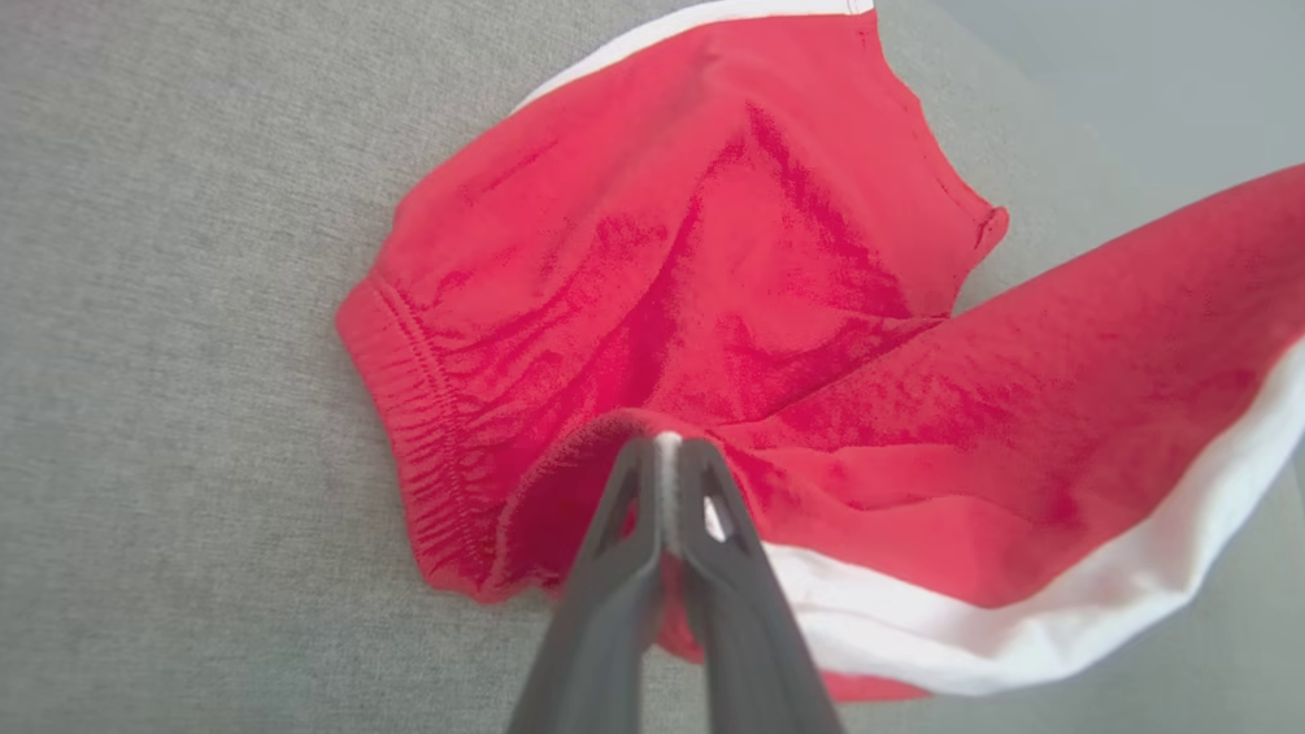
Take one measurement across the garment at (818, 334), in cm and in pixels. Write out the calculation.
True size ≈ 21.5 cm
Edges: (391, 234), (1294, 445)
Size in the image = √((1294 − 391)² + (445 − 234)²) = 927 px
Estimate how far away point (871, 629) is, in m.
0.112
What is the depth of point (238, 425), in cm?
14.9
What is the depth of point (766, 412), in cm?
20.8
